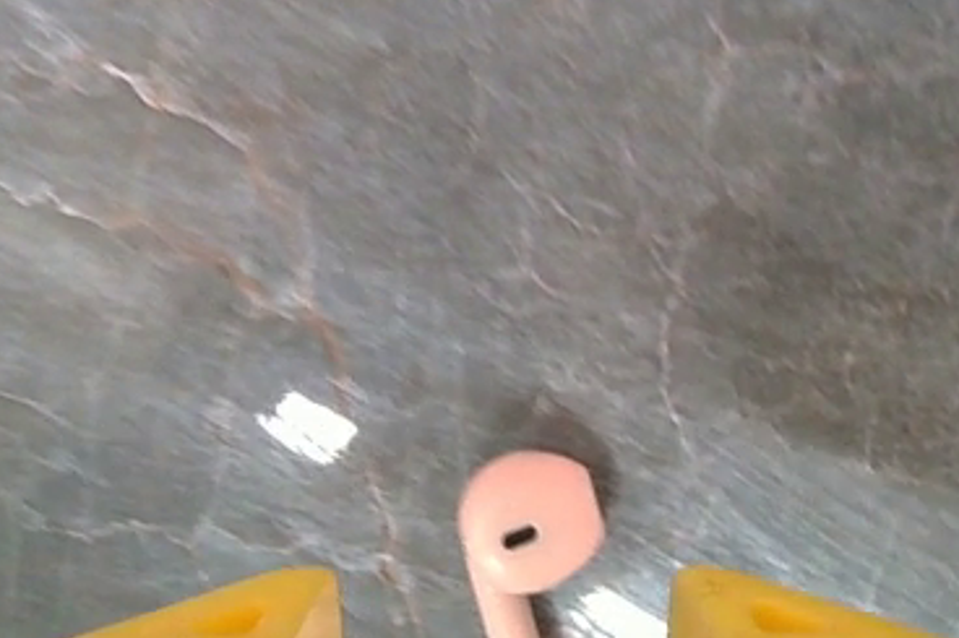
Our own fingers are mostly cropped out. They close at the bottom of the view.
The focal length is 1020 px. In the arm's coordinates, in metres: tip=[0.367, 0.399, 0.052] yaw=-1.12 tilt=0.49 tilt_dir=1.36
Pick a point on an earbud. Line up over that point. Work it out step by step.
Earbud: at (532, 524)
Going straight down, the gripper lands at: (586, 508)
Offset right in the image ≈ -0.005 m
Offset up in the image ≈ -0.002 m
Image right, in the arm's axes = (cos(yaw), sin(yaw)) = (cos(-1.12), sin(-1.12)) = (0.436, -0.900)
Image up, in the arm's axes = (-sin(yaw), cos(yaw)) = (0.900, 0.436)
Move = offset right × image right + offset up × image up = -0.005 × (0.436, -0.900) + (-0.002) × (0.900, 0.436) = (-0.004, 0.004) m
Target = tip + move = (0.367, 0.399) + (-0.004, 0.004) = (0.363, 0.403) m
Length of the move = √((-0.004)² + 0.004²) = 0.006 m
Lined up before moving (within 0.02 m)? 0.006 < 0.02, so yes
